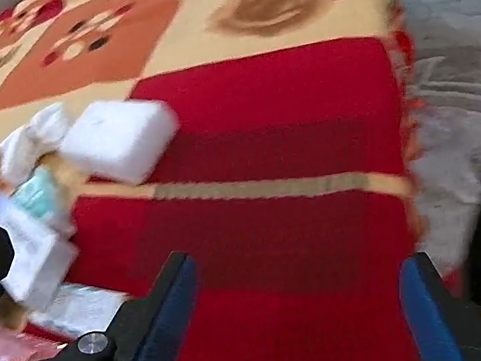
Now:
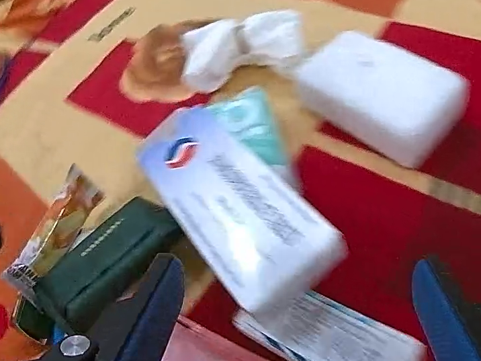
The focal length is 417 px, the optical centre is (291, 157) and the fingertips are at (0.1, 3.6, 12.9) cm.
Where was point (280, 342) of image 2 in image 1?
[52, 320]
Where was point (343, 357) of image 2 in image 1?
[81, 317]
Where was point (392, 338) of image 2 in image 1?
[105, 296]
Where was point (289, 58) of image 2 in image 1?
[61, 138]
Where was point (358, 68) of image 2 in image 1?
[92, 128]
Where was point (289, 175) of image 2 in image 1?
[53, 218]
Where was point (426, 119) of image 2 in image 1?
[131, 145]
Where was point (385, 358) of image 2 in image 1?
[105, 310]
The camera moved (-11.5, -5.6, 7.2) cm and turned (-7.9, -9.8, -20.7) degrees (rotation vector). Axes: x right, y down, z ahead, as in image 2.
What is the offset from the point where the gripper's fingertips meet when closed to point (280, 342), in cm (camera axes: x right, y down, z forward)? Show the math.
Same point in image 1: (52, 320)
Lens distortion: large, but it mostly cancels out here
Corrected for the turn = (52, 320) rotated by (7.9, 9.8, 20.7) degrees = (116, 176)
Parallax in y = 176 - 342 = -166 px
Pixels from centre = 176 - 157 = 19 px
Depth = (focal length * move down - pixels from centre * move ahead) / parallax = (417 * (-5.6) - 19 * 7.2) / (-166) = (-2335.2 - 136.8) / (-166) = -2472 / (-166) = 14.9 cm
Right of the camera ~ -0.4 cm
Down from the camera ~ 7.1 cm
From the fingertips = (right, down, depth) - fingertips = (-0.4, 7.1, 14.9) - (0.1, 3.6, 12.9) = (-0.5, 3.5, 2.0) cm
Between the fingers? no
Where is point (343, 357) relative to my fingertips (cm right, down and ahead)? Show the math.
Same point in image 1: (81, 317)
Lens distortion: too large to triangulate
Depth ~ 14.2 cm
Right of the camera ~ 1.9 cm
Down from the camera ~ 7.5 cm
From the fingertips = (right, down, depth) - fingertips = (1.9, 7.5, 14.2) - (0.1, 3.6, 12.9) = (1.8, 3.9, 1.3) cm
Between the fingers? no
